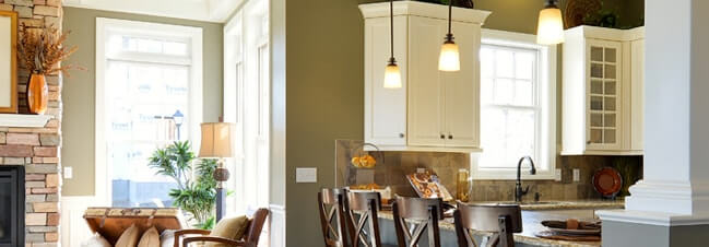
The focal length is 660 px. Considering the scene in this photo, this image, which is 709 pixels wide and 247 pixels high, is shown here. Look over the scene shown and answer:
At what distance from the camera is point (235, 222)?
470 centimetres

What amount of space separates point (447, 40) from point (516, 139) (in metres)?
2.65

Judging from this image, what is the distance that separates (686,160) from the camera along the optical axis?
245 cm

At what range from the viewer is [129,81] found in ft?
23.2

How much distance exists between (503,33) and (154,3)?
3.62 metres

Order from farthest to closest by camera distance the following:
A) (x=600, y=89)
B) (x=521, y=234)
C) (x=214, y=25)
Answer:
(x=214, y=25) > (x=600, y=89) > (x=521, y=234)

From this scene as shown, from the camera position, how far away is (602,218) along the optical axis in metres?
2.59

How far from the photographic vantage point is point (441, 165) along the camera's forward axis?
557 centimetres

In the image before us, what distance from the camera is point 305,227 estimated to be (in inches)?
196

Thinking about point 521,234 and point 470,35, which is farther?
point 470,35

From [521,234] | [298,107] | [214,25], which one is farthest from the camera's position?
[214,25]

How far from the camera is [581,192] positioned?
249 inches

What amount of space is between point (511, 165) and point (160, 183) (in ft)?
12.2

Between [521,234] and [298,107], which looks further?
[298,107]

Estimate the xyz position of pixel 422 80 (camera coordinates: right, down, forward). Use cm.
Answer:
(52, -33, 511)

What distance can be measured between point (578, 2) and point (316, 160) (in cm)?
301

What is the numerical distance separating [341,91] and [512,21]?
6.21ft

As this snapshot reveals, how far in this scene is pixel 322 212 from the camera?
13.6 feet

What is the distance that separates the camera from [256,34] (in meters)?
6.36

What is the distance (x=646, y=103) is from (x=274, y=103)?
10.3ft

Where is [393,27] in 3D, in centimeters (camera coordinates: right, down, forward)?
(30, -74, 509)

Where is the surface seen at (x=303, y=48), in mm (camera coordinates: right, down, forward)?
(-389, -567, 5008)

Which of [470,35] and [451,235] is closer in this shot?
[451,235]
